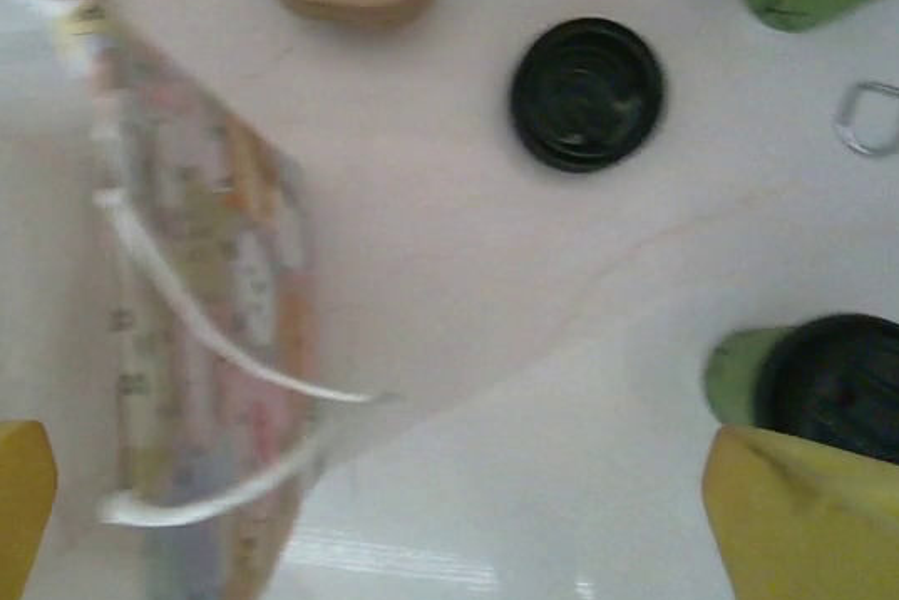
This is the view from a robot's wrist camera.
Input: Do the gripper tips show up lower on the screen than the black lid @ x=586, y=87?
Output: Yes.
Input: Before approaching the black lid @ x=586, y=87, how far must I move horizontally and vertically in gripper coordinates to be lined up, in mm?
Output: Right: 129 millimeters and down: 36 millimeters.
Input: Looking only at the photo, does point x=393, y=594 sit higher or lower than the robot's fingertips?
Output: Lower.
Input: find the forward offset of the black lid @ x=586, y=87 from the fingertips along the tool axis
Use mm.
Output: 330 millimeters.
